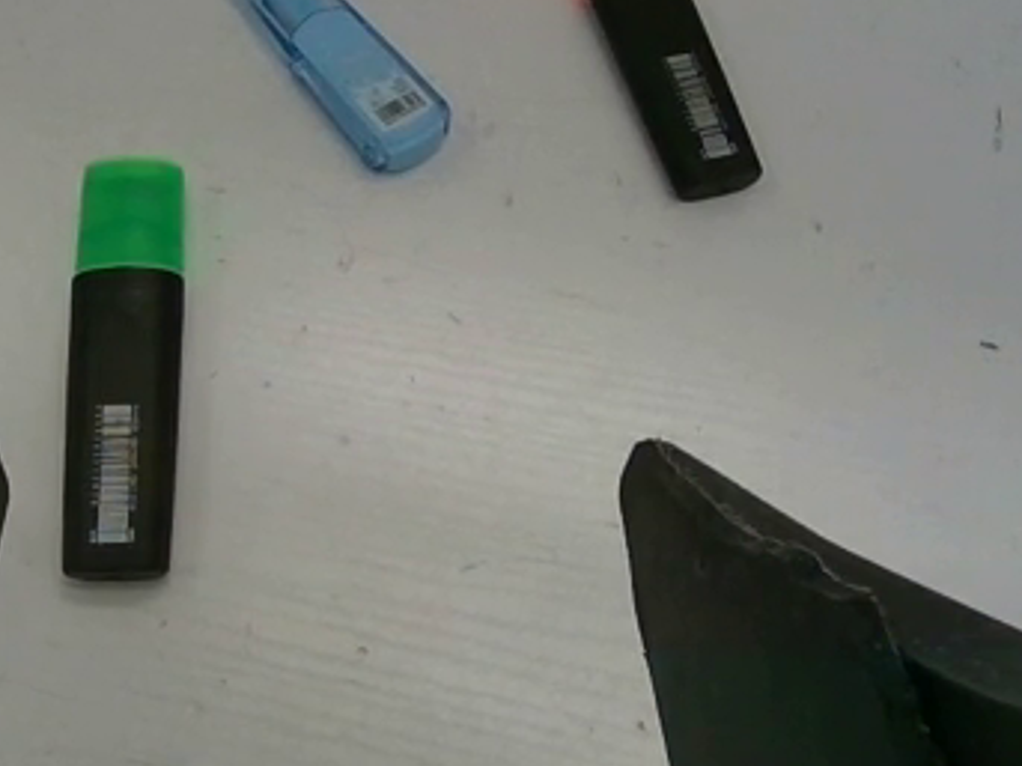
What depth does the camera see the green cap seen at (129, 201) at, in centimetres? 29.0 centimetres.
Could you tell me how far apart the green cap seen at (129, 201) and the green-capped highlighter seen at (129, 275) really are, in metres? 0.022 metres.
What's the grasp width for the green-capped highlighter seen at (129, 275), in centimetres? 2.6 centimetres.
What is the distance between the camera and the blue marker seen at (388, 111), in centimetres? 30.5 centimetres.
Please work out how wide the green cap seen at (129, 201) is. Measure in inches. 1.0 inches.
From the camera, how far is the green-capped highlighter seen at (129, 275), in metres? 0.280 metres.
